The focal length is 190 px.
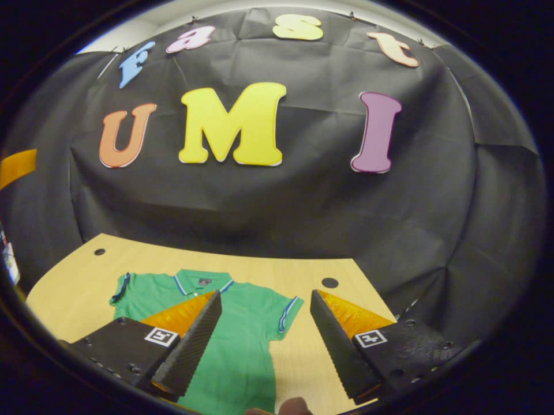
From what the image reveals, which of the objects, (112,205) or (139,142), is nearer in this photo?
(139,142)

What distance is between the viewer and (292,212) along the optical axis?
0.600m

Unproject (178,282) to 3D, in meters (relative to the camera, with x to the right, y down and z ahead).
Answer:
(-0.272, 0.236, 0.419)

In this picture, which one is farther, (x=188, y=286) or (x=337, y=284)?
(x=337, y=284)

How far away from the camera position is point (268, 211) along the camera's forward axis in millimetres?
597

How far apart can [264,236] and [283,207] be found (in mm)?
134

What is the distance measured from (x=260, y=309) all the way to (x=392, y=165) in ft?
2.082

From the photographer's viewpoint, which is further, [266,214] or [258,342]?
[266,214]

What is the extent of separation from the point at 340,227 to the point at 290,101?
19.74 inches

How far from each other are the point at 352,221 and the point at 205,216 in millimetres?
508

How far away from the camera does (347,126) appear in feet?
1.619

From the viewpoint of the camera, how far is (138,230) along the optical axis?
623 millimetres

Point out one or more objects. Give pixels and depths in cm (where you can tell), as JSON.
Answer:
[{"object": "black cloth wall", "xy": [302, 207], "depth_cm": 59.4}, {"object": "light wooden table", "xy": [71, 287]}, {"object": "green short-sleeved polo shirt", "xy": [238, 339], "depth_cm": 28.2}]

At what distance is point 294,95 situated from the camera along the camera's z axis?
0.481 meters

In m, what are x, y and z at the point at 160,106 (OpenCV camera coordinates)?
(-0.422, -0.430, 0.483)

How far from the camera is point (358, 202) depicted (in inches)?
22.92

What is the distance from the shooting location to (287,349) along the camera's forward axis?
27.1cm

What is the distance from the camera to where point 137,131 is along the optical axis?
1.626ft
